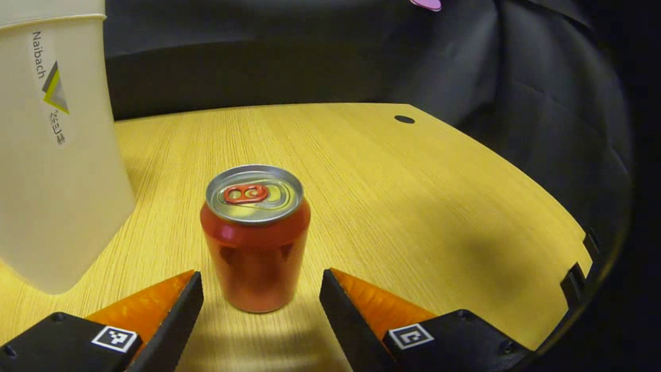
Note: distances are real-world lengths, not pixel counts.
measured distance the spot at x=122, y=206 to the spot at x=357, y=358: 26.6 centimetres
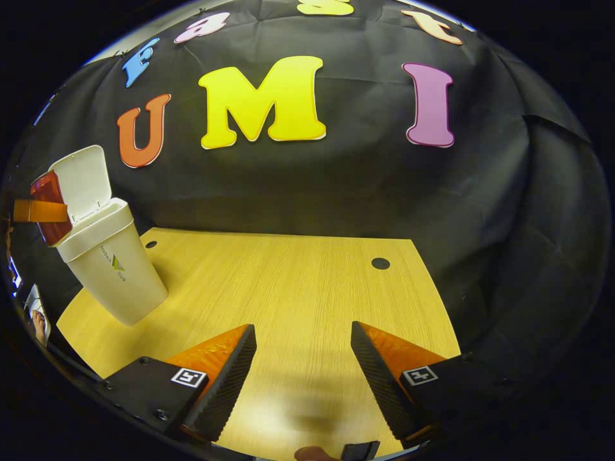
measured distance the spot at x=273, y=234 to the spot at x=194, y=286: 32.6 centimetres
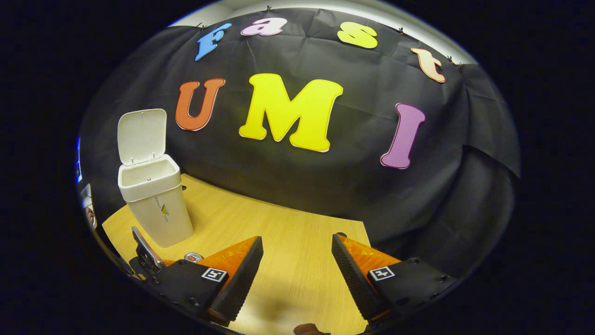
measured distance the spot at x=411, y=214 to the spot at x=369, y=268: 73.5 centimetres
